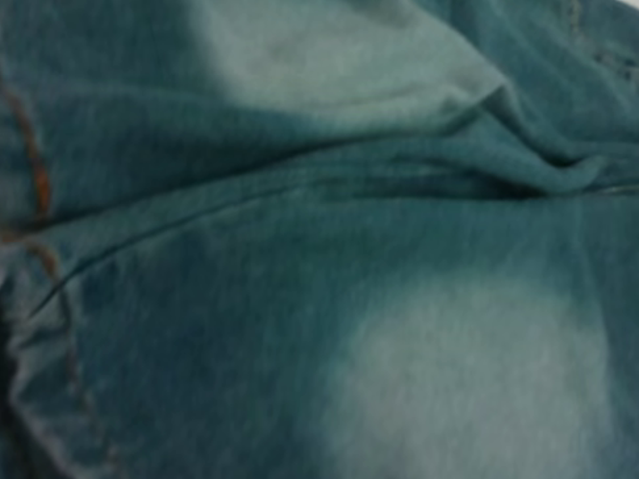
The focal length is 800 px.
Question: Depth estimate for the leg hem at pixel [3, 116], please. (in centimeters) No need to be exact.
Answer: Approx. 19 centimeters

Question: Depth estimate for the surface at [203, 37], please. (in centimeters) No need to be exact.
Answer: Approx. 27 centimeters

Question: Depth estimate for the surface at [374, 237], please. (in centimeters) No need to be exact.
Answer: Approx. 27 centimeters

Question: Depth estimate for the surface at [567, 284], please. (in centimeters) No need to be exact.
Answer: Approx. 35 centimeters

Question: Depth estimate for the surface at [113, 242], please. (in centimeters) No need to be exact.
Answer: Approx. 20 centimeters

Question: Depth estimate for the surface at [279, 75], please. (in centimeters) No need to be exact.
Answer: Approx. 28 centimeters

